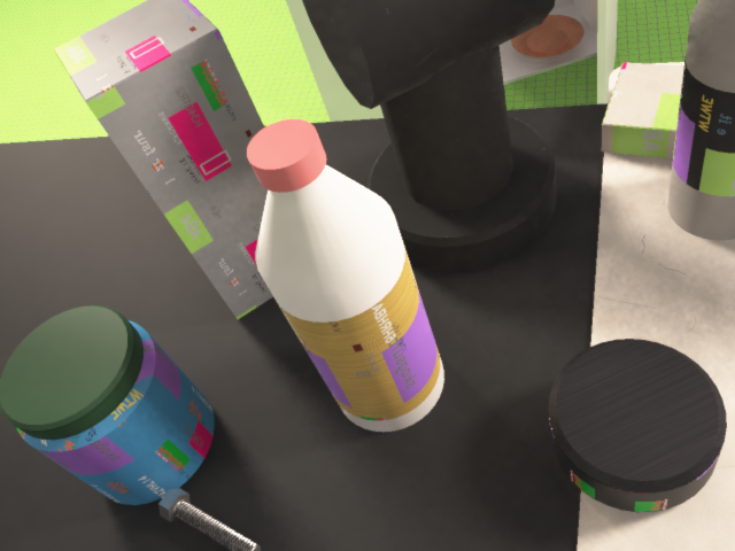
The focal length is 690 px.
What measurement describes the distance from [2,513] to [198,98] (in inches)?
11.34

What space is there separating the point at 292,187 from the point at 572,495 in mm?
219

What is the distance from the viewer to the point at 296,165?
0.275 metres

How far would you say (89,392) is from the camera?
352 mm

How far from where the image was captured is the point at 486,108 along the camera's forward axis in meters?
0.405

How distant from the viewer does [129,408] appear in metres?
0.363

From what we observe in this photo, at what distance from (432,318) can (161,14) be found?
0.789ft

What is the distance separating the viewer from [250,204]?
0.438 metres

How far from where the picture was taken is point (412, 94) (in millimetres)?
389

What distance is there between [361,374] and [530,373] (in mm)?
112

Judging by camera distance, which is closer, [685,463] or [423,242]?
[685,463]

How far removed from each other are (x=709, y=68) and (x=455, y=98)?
0.431ft

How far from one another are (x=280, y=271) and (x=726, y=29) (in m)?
0.242

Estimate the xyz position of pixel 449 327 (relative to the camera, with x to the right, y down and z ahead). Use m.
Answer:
(0.053, 0.034, 0.445)

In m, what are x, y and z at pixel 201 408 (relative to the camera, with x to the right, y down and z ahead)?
(-0.100, 0.080, 0.425)

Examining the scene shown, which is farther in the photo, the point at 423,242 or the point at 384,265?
the point at 423,242

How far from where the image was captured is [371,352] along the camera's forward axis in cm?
34.5

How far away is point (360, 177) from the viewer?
553 millimetres

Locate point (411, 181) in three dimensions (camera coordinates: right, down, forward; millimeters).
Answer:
(29, -62, 456)

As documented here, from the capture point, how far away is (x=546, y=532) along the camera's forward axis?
0.353m
